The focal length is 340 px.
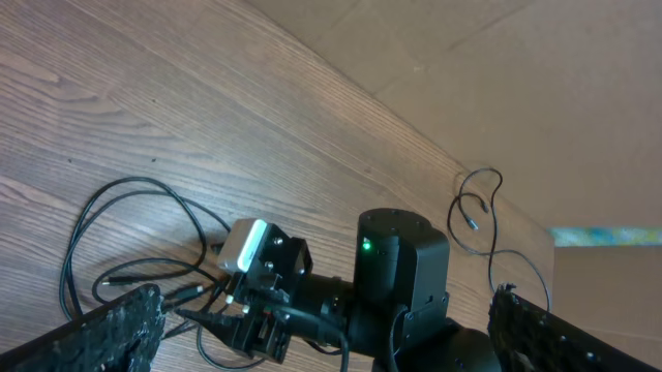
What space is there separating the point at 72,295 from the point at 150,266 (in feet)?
0.251

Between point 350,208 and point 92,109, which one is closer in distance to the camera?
point 92,109

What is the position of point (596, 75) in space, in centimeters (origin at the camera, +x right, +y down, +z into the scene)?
(37.3, -15.6, 47.0)

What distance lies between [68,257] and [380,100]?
0.537 meters

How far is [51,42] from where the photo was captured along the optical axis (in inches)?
14.82

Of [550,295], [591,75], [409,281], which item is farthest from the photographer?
[550,295]

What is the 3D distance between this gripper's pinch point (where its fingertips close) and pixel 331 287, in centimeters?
20.0

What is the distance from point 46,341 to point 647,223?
3.468 ft

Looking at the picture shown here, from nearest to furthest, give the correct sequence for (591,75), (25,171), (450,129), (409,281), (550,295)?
(409,281) → (25,171) → (591,75) → (450,129) → (550,295)

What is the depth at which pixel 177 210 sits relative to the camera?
1.391 ft

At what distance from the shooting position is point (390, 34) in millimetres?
511

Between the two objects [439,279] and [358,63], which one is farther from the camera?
[358,63]

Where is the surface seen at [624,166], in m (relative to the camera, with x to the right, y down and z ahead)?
(0.542, -0.037, 0.618)

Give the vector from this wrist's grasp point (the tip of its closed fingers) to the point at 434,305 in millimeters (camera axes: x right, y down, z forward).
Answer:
(79, 57, 160)

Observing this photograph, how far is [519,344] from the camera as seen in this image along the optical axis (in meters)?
0.083

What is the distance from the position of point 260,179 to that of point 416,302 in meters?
0.316

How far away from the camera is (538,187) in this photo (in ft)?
2.500

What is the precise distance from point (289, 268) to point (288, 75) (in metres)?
0.364

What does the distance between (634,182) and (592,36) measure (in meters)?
0.390

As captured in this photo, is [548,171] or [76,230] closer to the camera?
[76,230]

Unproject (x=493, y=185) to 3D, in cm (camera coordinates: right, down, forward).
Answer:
(39.2, -0.3, 81.2)

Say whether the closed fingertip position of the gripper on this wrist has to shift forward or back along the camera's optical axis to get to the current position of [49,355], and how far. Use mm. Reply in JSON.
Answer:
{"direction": "back", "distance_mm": 35}

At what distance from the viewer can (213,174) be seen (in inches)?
17.97

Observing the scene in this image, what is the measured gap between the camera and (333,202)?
55.9 cm

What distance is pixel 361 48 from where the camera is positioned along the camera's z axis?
551 mm

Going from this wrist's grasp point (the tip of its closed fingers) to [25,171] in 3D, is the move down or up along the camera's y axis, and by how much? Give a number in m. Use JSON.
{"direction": "up", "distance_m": 0.050}

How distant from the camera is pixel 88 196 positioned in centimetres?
37.4
